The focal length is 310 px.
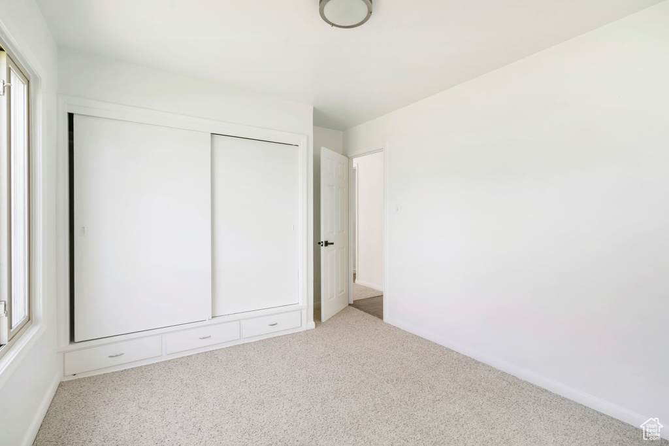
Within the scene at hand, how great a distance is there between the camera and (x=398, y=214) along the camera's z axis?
3562mm

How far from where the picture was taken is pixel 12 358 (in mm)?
1455

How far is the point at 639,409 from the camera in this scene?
1874 mm

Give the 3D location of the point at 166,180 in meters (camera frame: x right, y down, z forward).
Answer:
(-1.46, -0.37, 2.67)

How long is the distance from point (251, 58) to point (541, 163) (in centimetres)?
237

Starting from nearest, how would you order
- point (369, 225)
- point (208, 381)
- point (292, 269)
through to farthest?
point (208, 381), point (292, 269), point (369, 225)

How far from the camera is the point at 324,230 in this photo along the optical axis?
370 cm

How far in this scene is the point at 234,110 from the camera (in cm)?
300

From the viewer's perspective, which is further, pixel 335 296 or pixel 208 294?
pixel 335 296

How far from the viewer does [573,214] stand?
2146 millimetres

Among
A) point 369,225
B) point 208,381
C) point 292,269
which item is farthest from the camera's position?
point 369,225

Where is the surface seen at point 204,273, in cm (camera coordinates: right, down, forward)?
(-121, 47, 286)

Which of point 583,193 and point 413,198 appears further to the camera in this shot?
point 413,198

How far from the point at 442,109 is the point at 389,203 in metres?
1.16

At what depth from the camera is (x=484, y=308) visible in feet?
8.88

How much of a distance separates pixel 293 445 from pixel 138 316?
5.70ft

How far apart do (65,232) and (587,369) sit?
3836 millimetres

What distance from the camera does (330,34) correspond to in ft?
6.88

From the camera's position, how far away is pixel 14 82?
1.68m

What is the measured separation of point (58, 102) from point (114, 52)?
0.55 m

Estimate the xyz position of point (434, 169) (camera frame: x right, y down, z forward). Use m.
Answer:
(1.02, -0.54, 3.13)

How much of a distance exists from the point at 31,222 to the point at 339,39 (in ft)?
7.58
